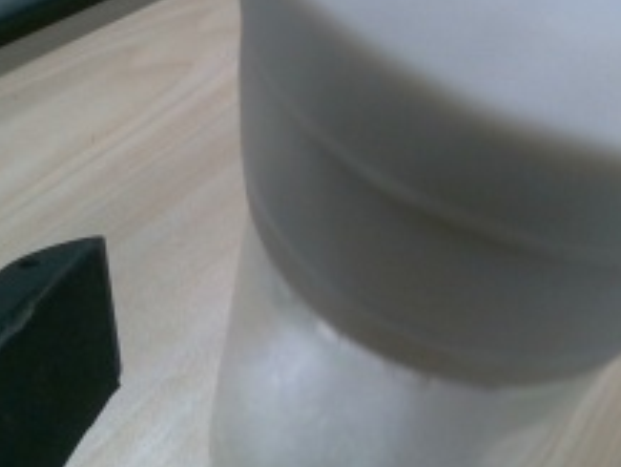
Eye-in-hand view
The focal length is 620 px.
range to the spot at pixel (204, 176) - 20.6 centimeters
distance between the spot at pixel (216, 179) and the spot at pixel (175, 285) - 3.9 centimeters
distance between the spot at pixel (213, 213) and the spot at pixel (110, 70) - 7.5 centimeters
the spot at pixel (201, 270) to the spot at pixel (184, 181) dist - 3.1 centimeters
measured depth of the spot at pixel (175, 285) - 18.8 centimeters
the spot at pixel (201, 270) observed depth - 19.2 centimeters
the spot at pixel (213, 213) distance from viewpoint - 19.9 centimeters
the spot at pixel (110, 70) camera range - 23.1 centimeters
